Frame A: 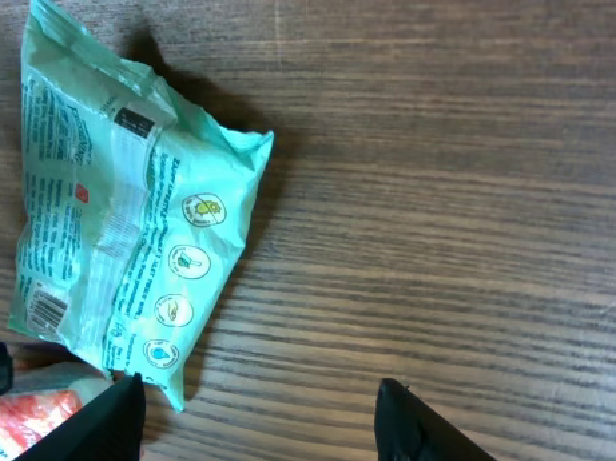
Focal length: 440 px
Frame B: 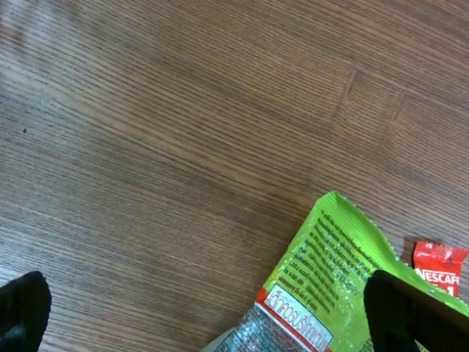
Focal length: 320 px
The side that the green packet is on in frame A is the left.
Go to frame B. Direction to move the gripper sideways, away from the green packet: left.
